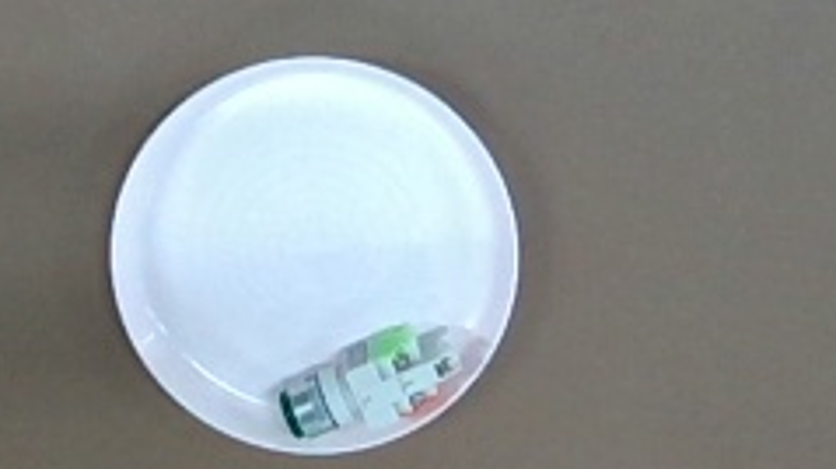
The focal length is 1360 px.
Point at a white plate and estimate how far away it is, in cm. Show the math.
Location: (313, 204)
Endpoints: (113, 255), (515, 255)
Apparent size = 515 - 113 = 402 px
Actual size ≈ 18.4 cm
Distance = focal length · actual size / apparent size = 1360 · 18.4 / 402 = 62.2 cm
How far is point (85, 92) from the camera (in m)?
0.621
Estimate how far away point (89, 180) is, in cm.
62.7
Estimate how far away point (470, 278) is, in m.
0.626
